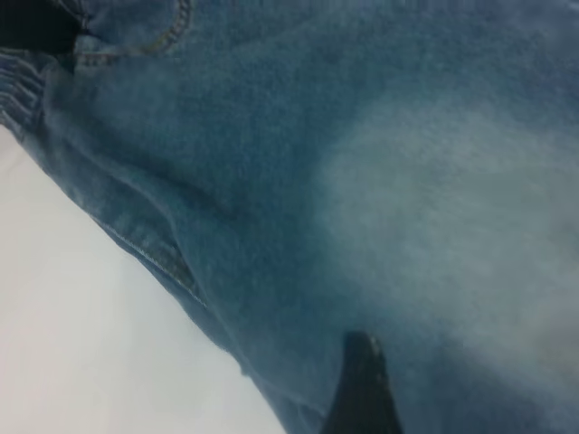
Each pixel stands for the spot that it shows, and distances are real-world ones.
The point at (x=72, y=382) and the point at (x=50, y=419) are 24 mm apart.
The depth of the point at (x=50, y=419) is 318 mm.
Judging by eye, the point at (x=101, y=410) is 312 mm from the camera.
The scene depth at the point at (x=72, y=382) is 321 mm.
